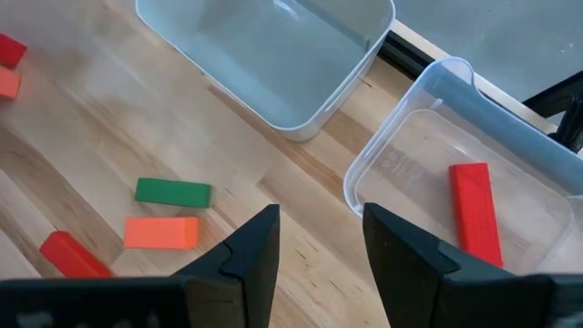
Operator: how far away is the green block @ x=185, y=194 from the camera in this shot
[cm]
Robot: 29.6 centimetres
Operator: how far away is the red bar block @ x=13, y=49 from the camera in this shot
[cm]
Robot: 34.8 centimetres
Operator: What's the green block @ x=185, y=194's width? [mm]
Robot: 23 millimetres
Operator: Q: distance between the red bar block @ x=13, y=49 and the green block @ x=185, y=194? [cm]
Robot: 28.5 centimetres
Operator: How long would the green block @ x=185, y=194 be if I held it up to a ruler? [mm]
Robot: 79 millimetres
